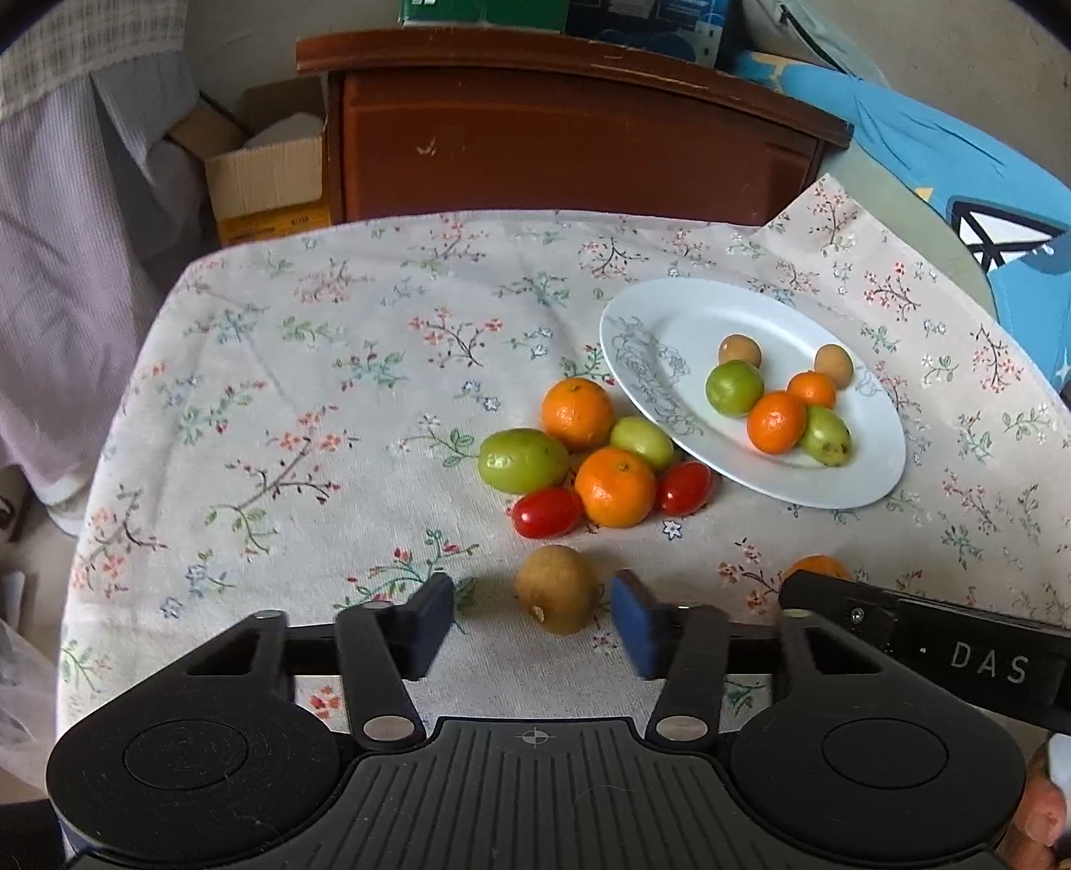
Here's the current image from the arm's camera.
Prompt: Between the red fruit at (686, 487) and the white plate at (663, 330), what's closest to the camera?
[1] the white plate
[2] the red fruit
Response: 2

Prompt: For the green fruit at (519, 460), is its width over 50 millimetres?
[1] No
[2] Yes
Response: 1

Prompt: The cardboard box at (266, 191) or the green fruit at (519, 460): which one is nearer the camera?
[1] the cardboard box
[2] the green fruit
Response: 2

